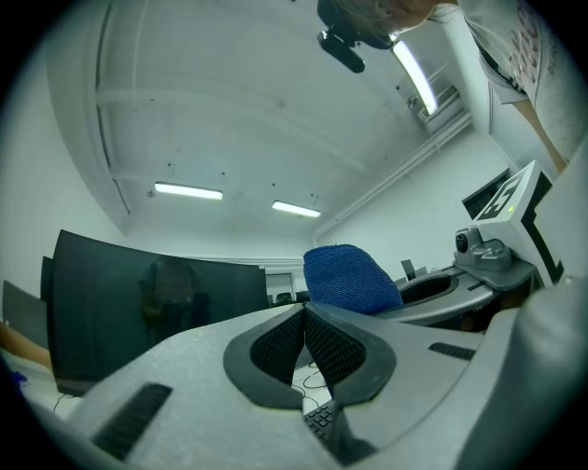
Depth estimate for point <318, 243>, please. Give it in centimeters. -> Approximately 439.9 cm.
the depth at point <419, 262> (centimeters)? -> The camera is 219.1 cm from point <419, 262>.
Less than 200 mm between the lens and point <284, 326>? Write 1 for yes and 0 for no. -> 1
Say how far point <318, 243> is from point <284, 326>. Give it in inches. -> 173.1 in or so.
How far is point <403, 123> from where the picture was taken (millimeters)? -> Point <403, 123> sits about 1888 mm away.
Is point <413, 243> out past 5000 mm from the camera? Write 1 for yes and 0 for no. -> 0
